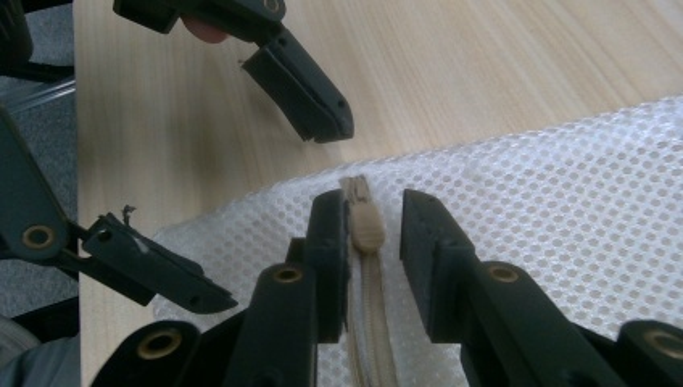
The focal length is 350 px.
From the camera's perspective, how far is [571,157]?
124mm

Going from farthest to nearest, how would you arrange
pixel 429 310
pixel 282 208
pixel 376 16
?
pixel 376 16 > pixel 282 208 > pixel 429 310

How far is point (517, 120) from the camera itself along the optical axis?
13.1cm

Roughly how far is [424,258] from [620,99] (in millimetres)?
111

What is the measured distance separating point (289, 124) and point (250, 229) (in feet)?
0.155

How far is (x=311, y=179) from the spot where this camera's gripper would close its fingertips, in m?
0.032

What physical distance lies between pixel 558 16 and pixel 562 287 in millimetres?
109

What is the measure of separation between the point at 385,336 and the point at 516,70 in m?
0.112

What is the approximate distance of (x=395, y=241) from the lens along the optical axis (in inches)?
4.55

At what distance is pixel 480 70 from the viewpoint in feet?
0.460

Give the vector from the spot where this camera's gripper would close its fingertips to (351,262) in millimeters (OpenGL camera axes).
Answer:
(-5, -16, -3)

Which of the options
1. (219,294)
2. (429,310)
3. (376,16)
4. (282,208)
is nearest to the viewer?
(429,310)

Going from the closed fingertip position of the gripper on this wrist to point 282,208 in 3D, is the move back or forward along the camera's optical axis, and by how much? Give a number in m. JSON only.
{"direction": "forward", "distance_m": 0.020}

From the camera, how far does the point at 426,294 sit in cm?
7.3

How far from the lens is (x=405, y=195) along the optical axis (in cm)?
9.4

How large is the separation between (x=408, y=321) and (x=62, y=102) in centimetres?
126.0

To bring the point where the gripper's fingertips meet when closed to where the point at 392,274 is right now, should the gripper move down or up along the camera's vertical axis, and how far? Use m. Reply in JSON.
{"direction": "down", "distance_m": 0.021}

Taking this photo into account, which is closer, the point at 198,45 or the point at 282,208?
the point at 282,208

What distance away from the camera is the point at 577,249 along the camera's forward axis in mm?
115

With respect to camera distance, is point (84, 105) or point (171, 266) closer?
point (171, 266)

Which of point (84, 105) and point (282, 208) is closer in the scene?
point (282, 208)

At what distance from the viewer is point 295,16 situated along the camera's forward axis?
16.5 centimetres

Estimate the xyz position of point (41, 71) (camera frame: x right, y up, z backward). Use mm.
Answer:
(-887, 359, -1028)

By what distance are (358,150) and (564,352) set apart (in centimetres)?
10.2

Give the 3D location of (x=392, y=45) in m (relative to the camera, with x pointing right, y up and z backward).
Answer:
(0.022, 0.064, -0.151)

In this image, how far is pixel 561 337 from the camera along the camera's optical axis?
4.9 centimetres

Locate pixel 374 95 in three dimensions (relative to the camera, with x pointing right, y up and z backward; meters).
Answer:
(0.014, 0.040, -0.144)
